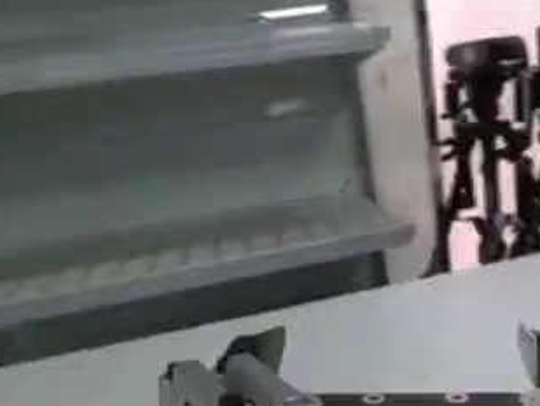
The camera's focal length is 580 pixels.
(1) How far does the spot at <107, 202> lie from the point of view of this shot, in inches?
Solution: Roughly 53.1 inches.
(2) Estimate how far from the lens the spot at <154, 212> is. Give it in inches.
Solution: About 53.8 inches from the camera.
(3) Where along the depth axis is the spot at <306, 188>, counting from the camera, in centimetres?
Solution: The camera is 139.5 centimetres from the spot at <306, 188>.
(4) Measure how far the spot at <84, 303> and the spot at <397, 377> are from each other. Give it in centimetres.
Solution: roughly 71.4 centimetres
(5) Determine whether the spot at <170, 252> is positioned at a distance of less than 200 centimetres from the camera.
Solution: yes
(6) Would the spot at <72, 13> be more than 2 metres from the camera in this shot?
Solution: no
